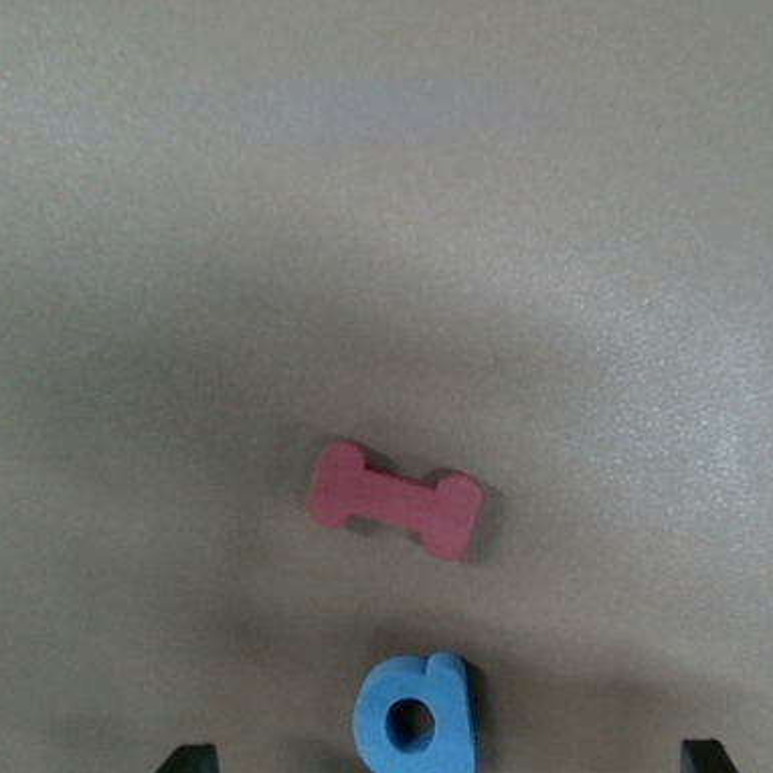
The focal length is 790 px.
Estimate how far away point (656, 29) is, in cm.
15.1
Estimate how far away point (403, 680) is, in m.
0.156
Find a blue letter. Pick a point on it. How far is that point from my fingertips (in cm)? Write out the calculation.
Where the fingertips would meet: at (453, 755), depth ≈ 16.4 cm
Blue letter: at (425, 769), depth ≈ 15.7 cm
Forward = object depth - fingertip depth = 15.7 - 16.4 = -0.7 cm
Right of the fingertips ≈ -0.5 cm
Down from the fingertips ≈ 0.0 cm
Straight-line distance = √(forward² + right² + down²) = √((-0.7)² + (-0.5)² + 0.0²) = 0.9 cm
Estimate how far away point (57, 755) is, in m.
0.166
